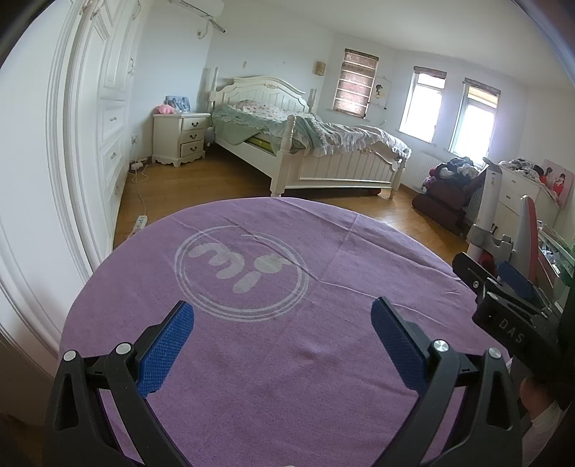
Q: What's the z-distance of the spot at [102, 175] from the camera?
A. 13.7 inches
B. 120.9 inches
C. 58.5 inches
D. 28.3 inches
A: D
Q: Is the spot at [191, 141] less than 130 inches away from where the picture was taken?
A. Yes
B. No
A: A
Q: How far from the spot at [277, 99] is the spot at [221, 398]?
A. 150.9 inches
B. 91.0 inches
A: A
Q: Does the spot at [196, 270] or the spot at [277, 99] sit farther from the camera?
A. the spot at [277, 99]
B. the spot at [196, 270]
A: A
